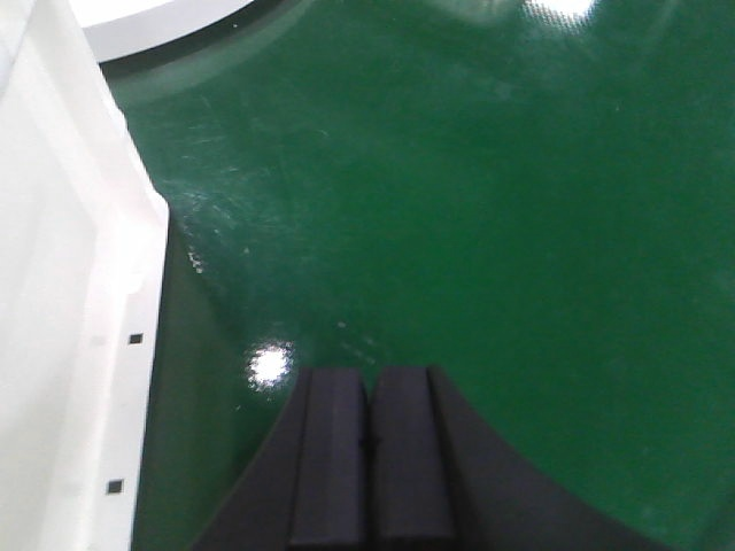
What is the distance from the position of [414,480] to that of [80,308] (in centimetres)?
24.6

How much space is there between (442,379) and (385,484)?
1.08 inches

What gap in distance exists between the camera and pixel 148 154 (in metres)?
0.39

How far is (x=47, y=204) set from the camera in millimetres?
234

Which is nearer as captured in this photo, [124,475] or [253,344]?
[124,475]

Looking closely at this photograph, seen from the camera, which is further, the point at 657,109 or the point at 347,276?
the point at 657,109

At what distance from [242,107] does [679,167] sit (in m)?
0.31

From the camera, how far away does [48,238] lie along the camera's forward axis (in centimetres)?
23.8

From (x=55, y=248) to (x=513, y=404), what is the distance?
23.4 centimetres

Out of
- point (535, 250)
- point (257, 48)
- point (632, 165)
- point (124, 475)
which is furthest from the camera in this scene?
point (257, 48)

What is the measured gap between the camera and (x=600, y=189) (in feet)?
1.25

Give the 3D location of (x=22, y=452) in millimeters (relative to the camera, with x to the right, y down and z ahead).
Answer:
(-138, 78, 227)

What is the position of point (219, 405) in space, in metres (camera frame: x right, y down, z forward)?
(-0.079, 0.078, 0.300)

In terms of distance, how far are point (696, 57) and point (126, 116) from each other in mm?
442

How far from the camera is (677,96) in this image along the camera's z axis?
0.43m

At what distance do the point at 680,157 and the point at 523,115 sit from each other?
0.364 feet

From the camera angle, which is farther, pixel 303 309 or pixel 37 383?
pixel 303 309

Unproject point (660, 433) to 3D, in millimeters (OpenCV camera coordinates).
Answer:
(150, 91, 297)

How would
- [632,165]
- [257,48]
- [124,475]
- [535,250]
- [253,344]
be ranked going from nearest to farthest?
1. [124,475]
2. [253,344]
3. [535,250]
4. [632,165]
5. [257,48]

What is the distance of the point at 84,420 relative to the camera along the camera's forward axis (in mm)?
281

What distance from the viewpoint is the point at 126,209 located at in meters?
0.32

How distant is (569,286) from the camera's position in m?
0.34

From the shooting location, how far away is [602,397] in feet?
1.00
